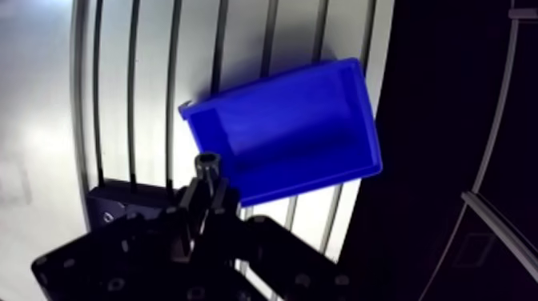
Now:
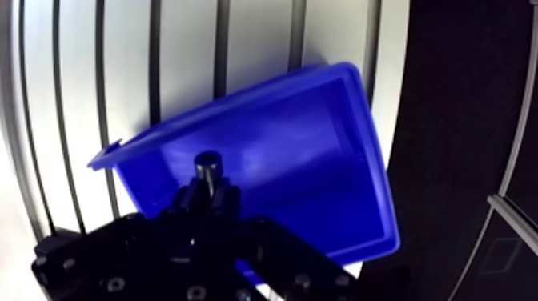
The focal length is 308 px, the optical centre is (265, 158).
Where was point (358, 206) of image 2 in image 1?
[355, 151]
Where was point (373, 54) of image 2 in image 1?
[366, 54]
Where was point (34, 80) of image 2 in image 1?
[108, 53]
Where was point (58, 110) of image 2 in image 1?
[128, 78]
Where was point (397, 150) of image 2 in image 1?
hidden
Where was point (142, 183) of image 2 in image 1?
[205, 133]
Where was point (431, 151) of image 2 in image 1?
[409, 148]
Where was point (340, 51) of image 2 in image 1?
[346, 52]
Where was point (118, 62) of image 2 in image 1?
[190, 45]
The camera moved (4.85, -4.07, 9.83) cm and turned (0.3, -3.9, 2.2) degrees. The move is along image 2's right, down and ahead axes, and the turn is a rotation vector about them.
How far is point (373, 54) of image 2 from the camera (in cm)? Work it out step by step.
Same point in image 1: (366, 54)
Lens distortion: too large to triangulate
Estimated depth ≈ 19.7 cm
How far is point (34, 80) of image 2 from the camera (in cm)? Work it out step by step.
Same point in image 1: (108, 53)
Lens distortion: too large to triangulate
Estimated depth ≈ 21.5 cm
